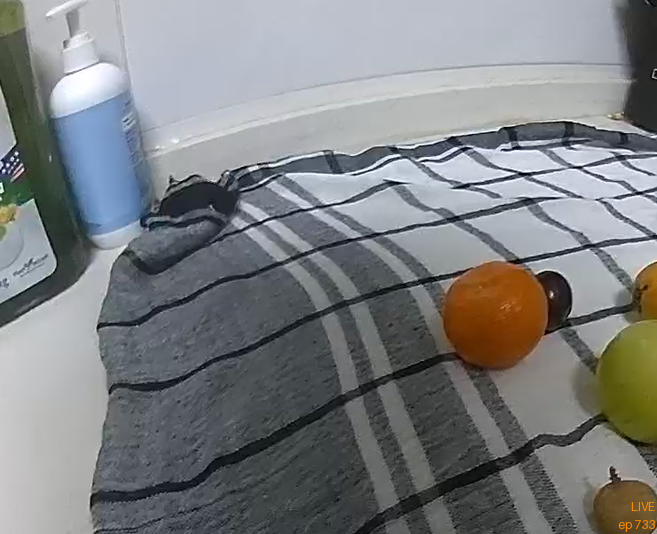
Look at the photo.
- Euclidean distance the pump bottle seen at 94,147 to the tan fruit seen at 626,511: 14.9 inches
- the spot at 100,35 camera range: 15.3 inches
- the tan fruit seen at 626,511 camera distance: 5.6 inches
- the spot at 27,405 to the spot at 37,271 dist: 4.4 inches
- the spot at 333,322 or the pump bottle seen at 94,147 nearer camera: the spot at 333,322
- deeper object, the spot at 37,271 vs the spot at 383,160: the spot at 383,160
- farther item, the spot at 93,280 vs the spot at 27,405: the spot at 93,280
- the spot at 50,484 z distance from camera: 8.4 inches
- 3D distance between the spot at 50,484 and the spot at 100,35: 13.2 inches
